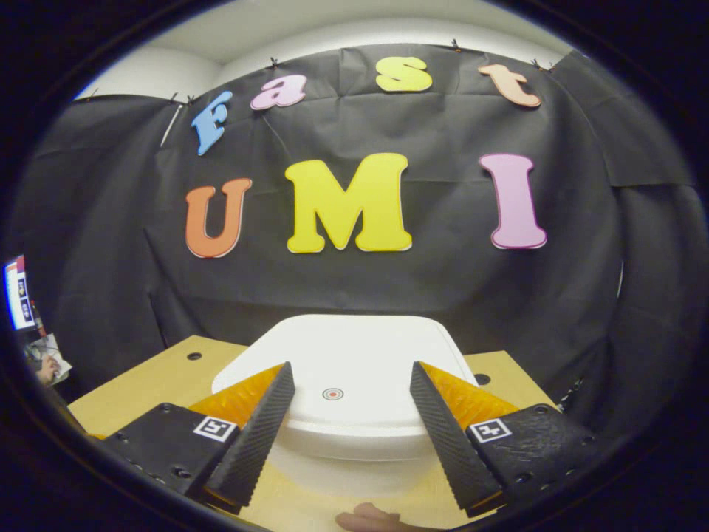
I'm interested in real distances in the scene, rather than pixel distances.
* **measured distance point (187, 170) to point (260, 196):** 18.6 inches
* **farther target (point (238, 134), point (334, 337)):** point (238, 134)
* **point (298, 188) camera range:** 25.6 inches
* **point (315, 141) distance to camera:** 24.9 inches
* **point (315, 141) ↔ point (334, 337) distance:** 26.4 inches
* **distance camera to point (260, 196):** 26.7 inches
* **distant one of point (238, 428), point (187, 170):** point (187, 170)
